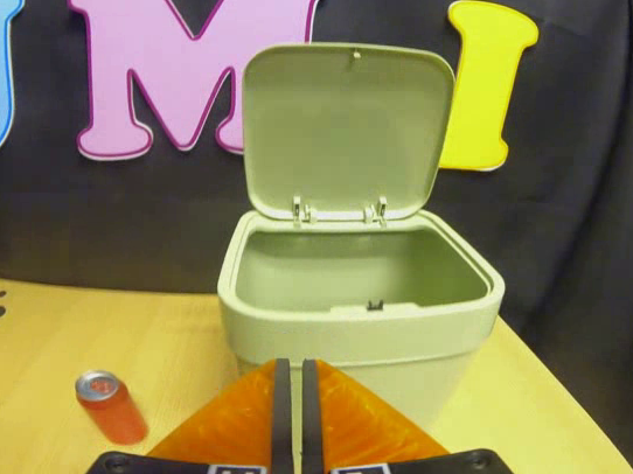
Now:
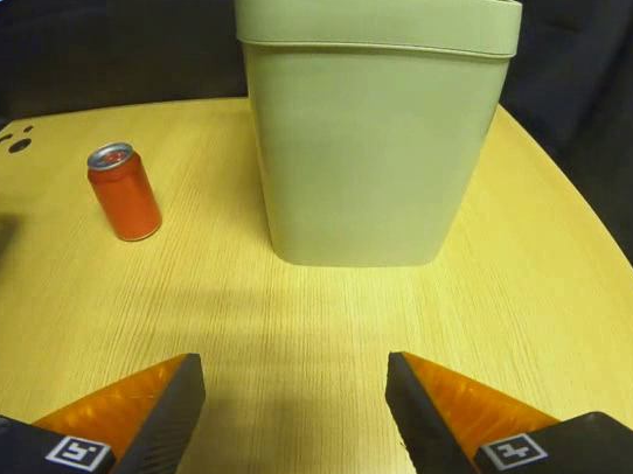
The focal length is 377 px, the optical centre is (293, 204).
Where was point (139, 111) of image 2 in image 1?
[113, 299]
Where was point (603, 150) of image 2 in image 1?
[573, 306]
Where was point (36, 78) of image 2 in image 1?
[10, 246]
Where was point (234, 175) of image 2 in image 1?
[212, 390]
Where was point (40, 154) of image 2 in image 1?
[17, 328]
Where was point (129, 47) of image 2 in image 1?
[103, 237]
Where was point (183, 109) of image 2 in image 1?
[157, 301]
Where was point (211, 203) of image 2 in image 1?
hidden
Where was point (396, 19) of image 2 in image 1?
[383, 340]
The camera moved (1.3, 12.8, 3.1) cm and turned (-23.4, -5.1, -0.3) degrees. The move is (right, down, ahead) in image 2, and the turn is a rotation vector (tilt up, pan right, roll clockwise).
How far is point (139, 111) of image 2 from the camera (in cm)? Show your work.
Same point in image 1: (113, 299)
Lens distortion: too large to triangulate
Estimated depth ≈ 67.3 cm
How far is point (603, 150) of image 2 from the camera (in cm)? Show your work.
Same point in image 1: (573, 306)
Lens distortion: too large to triangulate
Estimated depth ≈ 58.1 cm
